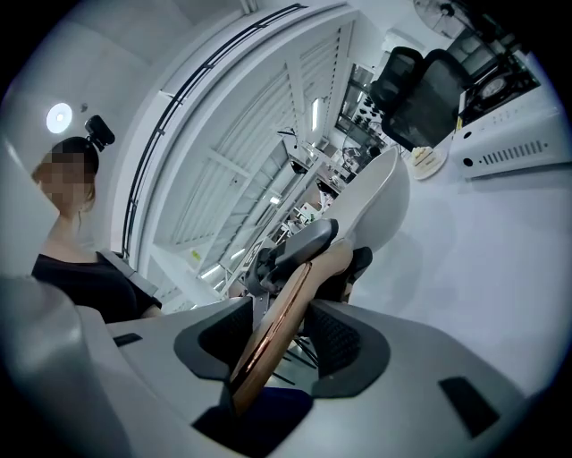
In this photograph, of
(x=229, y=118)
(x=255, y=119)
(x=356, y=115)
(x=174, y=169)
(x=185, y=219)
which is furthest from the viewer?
(x=356, y=115)

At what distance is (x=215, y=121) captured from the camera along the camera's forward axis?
1.20m

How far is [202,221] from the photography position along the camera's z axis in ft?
8.92

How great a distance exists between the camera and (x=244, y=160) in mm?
2520

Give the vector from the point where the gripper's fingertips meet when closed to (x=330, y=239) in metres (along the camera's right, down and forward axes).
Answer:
(0.048, -0.047, 0.005)

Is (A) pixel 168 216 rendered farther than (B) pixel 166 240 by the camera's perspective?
No

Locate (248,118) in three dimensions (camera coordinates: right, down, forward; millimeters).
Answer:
(-545, -1847, 1790)

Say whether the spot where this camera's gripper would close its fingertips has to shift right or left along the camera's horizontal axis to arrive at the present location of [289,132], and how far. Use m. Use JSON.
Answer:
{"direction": "right", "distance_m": 0.066}

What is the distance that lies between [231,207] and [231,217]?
20.3cm

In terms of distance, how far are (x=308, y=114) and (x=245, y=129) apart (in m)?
1.88

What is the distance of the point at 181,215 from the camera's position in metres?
2.04

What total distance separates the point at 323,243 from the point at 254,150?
9.941 ft

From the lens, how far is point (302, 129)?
119.34 inches

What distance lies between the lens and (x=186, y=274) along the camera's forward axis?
1755mm

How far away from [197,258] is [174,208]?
0.95m

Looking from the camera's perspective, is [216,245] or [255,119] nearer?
[216,245]

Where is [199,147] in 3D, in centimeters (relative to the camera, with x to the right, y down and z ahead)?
(-97.6, -100.6, 130.2)

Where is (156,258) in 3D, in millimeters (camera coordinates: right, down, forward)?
(-1961, 402, 1652)

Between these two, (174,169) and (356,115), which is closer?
(174,169)

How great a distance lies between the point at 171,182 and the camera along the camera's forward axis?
49.99 inches

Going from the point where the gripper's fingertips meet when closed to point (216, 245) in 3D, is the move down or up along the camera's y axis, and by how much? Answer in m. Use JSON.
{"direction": "down", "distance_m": 0.116}

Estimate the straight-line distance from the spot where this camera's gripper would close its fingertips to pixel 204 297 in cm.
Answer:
217.5

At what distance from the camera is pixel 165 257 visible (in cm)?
170.9

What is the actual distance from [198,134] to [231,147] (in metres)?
0.93

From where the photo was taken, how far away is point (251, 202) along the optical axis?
5.537ft

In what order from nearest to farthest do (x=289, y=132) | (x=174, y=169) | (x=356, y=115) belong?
(x=289, y=132) → (x=174, y=169) → (x=356, y=115)

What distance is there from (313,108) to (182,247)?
418.4 cm
